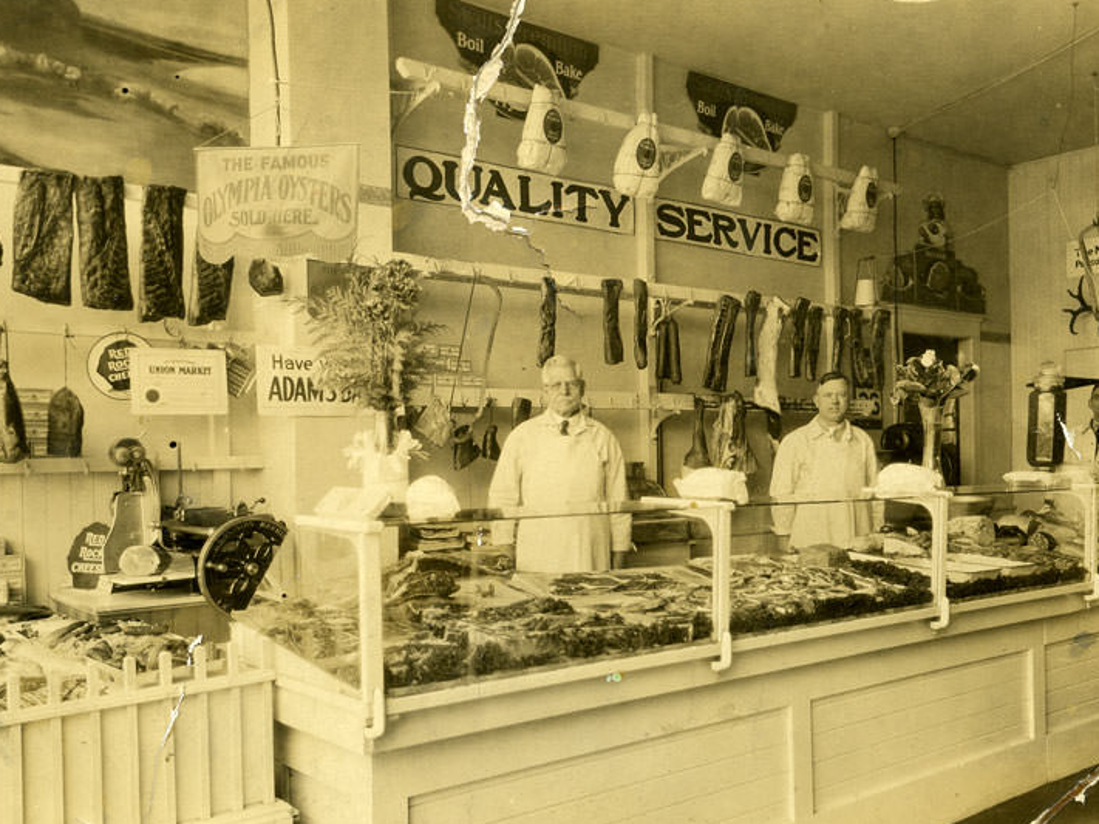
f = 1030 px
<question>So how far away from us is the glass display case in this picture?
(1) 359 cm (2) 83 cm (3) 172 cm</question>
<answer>(1)</answer>
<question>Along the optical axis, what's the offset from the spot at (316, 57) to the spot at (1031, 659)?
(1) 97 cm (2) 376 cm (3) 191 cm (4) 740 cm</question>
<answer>(1)</answer>
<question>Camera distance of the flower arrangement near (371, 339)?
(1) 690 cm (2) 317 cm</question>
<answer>(2)</answer>
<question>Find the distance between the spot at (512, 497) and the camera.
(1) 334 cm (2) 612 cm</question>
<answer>(1)</answer>
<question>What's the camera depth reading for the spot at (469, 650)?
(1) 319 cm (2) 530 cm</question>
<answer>(1)</answer>
